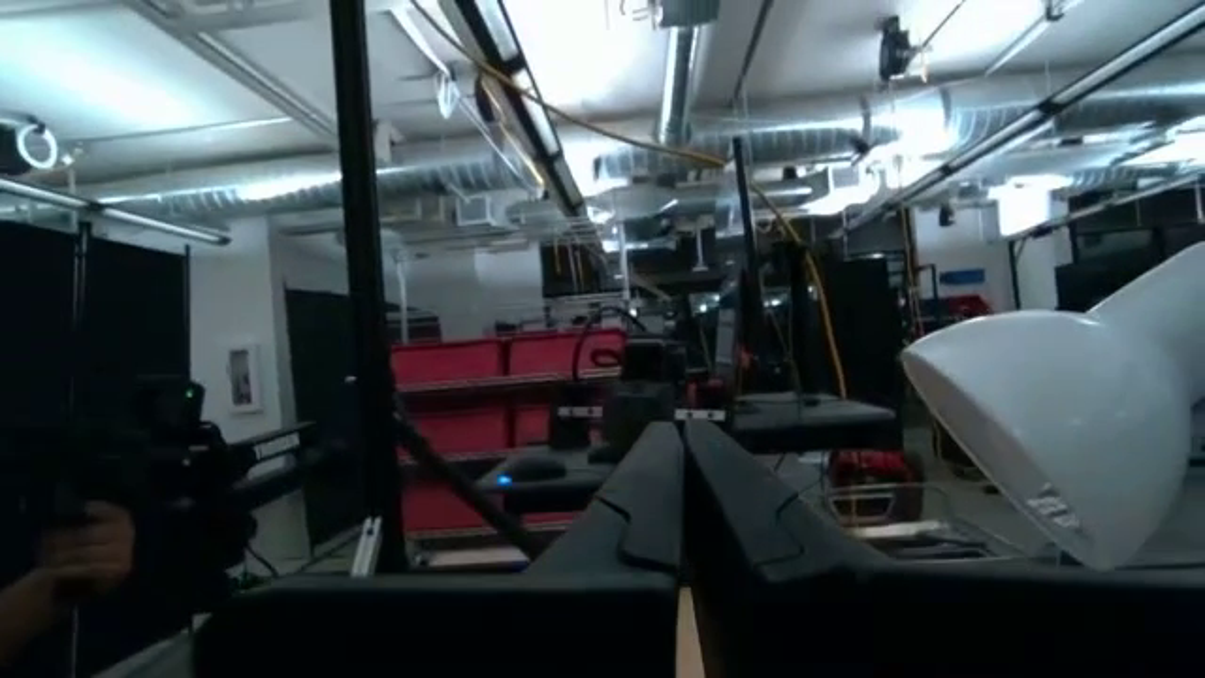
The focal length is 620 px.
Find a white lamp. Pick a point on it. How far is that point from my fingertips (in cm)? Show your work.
Where the fingertips would meet: pixel (666, 446), depth ≈ 10.9 cm
White lamp: pixel (1060, 392), depth ≈ 25.9 cm
Forward = object depth - fingertip depth = 25.9 - 10.9 = 15.0 cm
Right of the fingertips ≈ 18.3 cm
Down from the fingertips ≈ 0.3 cm
Total distance = √(forward² + right² + down²) = √(15.0² + 18.3² + 0.3²) = 23.7 cm
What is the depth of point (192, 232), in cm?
426.1
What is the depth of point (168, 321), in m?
2.515
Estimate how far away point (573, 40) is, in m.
3.507
